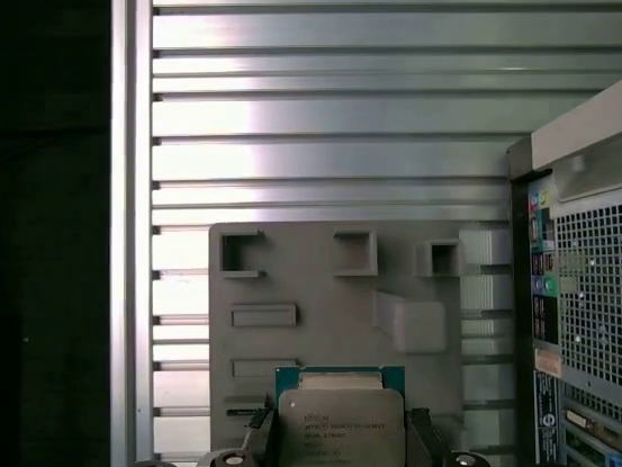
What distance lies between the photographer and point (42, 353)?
1215 millimetres

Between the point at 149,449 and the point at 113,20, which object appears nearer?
the point at 149,449

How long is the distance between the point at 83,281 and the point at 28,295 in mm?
160

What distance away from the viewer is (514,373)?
384 millimetres

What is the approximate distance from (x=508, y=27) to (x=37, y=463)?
4.820 ft

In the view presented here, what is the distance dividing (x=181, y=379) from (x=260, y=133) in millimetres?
228

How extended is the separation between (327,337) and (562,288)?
0.618ft

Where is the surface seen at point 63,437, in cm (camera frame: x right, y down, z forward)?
(-68.2, 56.1, 119.8)

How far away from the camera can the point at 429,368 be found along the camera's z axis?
1.250 feet

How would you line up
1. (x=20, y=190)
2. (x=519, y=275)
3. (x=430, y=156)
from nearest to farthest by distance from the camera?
1. (x=519, y=275)
2. (x=430, y=156)
3. (x=20, y=190)

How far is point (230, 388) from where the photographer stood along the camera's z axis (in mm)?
377

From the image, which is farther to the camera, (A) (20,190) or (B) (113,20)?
(A) (20,190)

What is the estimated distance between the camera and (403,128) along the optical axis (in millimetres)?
402

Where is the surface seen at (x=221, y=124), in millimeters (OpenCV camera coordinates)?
(-80, -97, 403)

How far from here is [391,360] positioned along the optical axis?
0.38 meters

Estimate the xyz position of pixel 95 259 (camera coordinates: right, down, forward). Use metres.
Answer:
(-0.599, 0.072, 1.232)

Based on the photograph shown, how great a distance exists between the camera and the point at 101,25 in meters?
1.27

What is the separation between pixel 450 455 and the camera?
0.11m

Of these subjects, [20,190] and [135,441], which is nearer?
[135,441]

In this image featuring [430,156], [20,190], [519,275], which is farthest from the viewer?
[20,190]

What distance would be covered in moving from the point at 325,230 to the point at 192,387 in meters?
0.18

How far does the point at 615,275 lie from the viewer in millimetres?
271

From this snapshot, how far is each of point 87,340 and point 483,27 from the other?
3.996 ft
